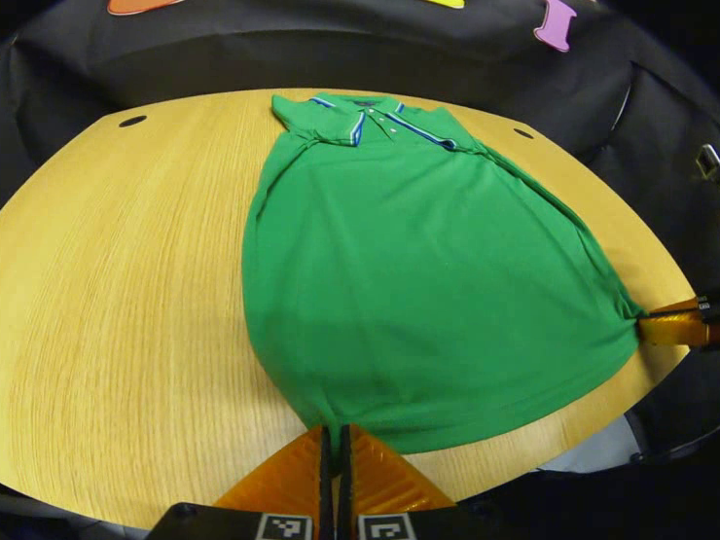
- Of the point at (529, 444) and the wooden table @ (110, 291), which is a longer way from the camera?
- The wooden table @ (110, 291) is farther.
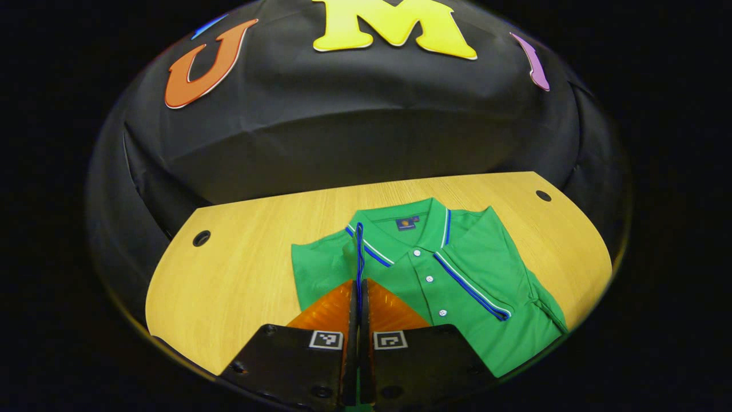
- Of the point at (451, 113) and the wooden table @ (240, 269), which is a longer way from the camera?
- The point at (451, 113) is farther.
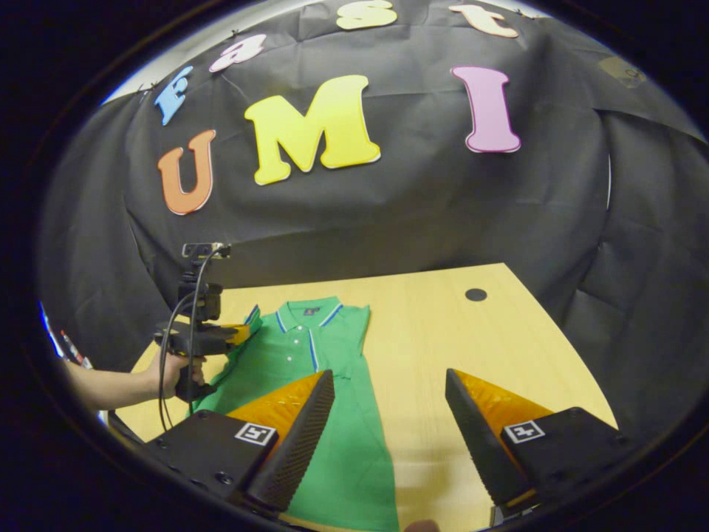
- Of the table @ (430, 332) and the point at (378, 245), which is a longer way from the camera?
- The point at (378, 245) is farther.
